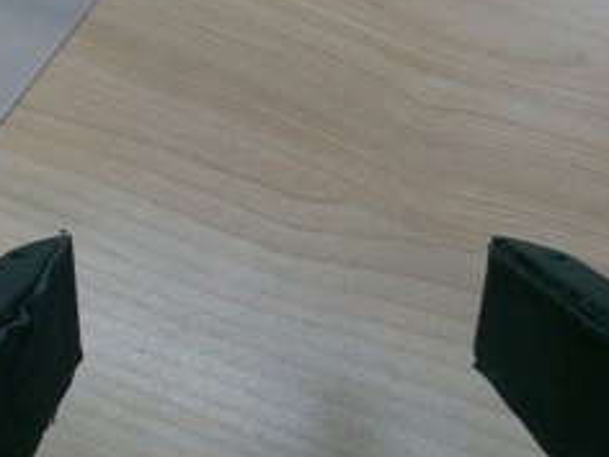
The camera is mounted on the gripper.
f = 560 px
**Hey, which is nearer the camera, pixel (181, 254) or pixel (581, 71)?**
Pixel (181, 254).

**I want the one farther from the camera, pixel (359, 269) or pixel (538, 375).**
Pixel (359, 269).

**Please estimate how far pixel (359, 269) lies from pixel (287, 68). In millimetres, please.**
75mm.

**is pixel (287, 68) behind pixel (576, 445) depth-wise
(Y/N)**
Y.

**How far does pixel (329, 336) lie from the point of view of this shot, in millimetres?**
148mm.

**Estimate the true distance between pixel (581, 71) and pixel (576, 445). In millimetres, please.**
167mm.

**How distant is pixel (181, 254) from pixel (329, 336), in millimetres?**
45mm.

